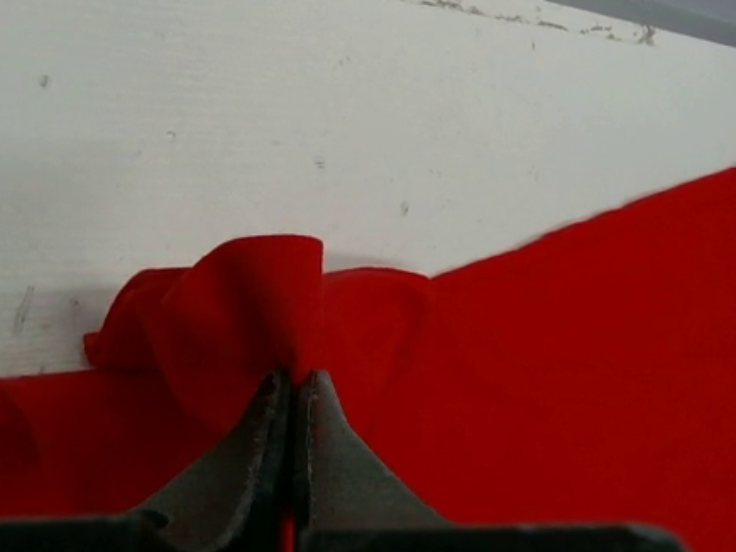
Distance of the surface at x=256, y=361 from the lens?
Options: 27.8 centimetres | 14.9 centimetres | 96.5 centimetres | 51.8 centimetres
14.9 centimetres
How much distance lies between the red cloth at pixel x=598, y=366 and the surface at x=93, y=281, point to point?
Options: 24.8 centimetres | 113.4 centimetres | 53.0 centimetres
24.8 centimetres
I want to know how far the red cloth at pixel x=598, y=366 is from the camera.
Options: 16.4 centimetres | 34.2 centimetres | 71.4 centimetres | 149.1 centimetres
34.2 centimetres
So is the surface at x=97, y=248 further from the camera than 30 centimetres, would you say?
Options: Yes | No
No
